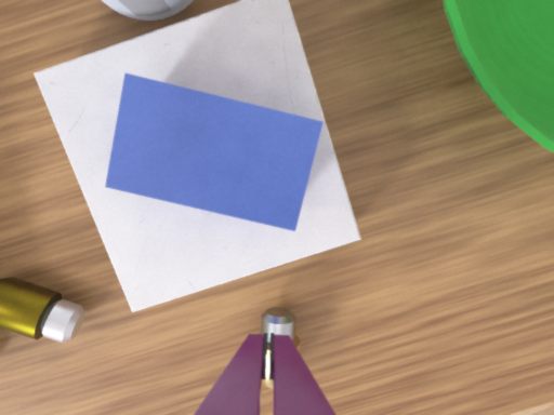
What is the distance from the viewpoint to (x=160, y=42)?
0.544 feet

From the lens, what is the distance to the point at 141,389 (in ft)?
0.713

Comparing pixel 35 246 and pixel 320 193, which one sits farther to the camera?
pixel 35 246

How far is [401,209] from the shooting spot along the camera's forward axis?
0.203 m

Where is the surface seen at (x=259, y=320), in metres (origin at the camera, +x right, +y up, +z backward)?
(-0.009, -0.055, -0.212)

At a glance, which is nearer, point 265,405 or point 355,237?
point 355,237

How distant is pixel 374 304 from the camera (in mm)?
211

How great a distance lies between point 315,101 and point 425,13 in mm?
67

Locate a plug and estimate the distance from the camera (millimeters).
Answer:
[38, 311], 188 millimeters

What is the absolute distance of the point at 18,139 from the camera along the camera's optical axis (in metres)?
0.195

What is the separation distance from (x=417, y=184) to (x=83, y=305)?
169 millimetres

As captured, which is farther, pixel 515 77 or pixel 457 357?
pixel 457 357

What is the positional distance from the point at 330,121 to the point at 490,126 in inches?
2.87

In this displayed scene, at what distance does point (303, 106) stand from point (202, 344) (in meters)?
0.125

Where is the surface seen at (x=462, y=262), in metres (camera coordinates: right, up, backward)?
(0.089, -0.026, -0.208)

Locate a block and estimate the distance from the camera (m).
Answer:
(211, 152), 0.133 m

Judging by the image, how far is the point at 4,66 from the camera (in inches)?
7.47

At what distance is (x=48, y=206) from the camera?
20.1cm

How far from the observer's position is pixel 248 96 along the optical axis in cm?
17.0

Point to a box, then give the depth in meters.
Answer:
[177,236], 0.179 meters
